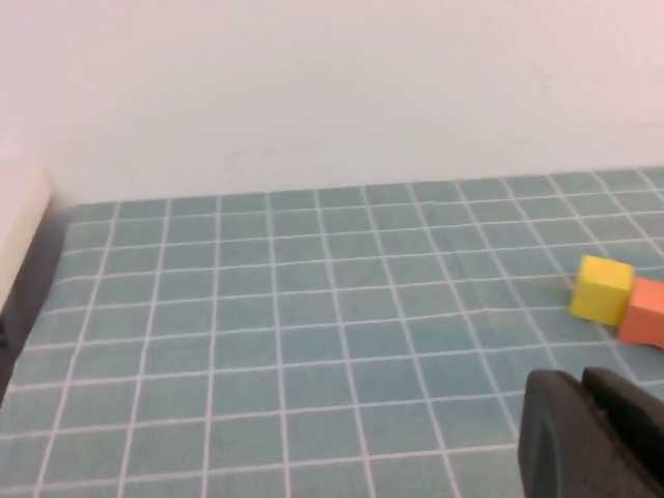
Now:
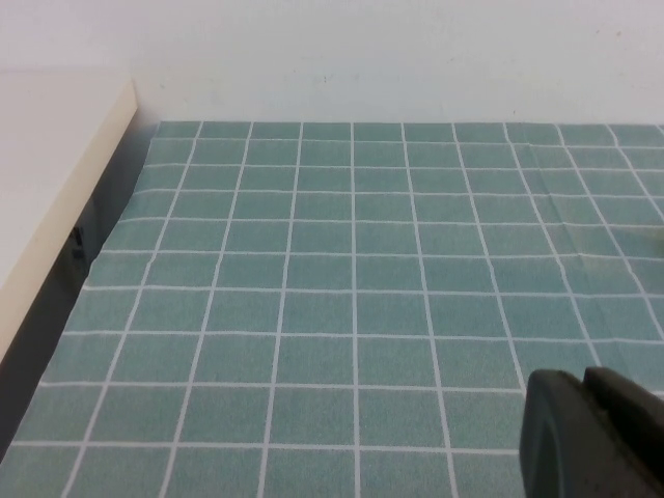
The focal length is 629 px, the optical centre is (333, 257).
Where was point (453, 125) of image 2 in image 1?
[364, 187]
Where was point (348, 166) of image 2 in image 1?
[266, 237]
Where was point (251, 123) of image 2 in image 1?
[169, 201]
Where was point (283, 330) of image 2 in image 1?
[213, 413]
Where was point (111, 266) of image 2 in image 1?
[35, 363]
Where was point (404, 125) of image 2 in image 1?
[317, 191]
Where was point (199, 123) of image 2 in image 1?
[116, 205]
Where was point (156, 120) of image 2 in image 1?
[72, 204]
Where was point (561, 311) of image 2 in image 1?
[472, 367]
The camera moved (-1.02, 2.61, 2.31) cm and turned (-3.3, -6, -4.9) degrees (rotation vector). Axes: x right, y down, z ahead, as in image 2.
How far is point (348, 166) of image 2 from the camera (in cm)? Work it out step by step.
Same point in image 1: (266, 237)
Lens distortion: small
Corrected for the turn = (266, 237) rotated by (3.3, 6, 4.9) degrees = (335, 198)
Parallax in y = 198 - 166 = 32 px
Pixels from centre = 198 - 257 = -59 px
Depth = (focal length * move down - pixels from centre * move ahead) / parallax = (629 * 2.61 - (-59) * 2.31) / 32 = (1641.69 - (-136.29)) / 32 = 1777.98 / 32 = 55.6 cm
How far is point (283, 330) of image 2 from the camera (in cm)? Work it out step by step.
Same point in image 1: (213, 413)
Lens distortion: small
Corrected for the turn = (213, 413) rotated by (3.3, 6, 4.9) degrees = (270, 365)
Parallax in y = 365 - 330 = 35 px
Pixels from centre = 365 - 257 = 108 px
Depth = (focal length * move down - pixels from centre * move ahead) / parallax = (629 * 2.61 - 108 * 2.31) / 35 = (1641.69 - 249.48) / 35 = 1392.21 / 35 = 39.8 cm
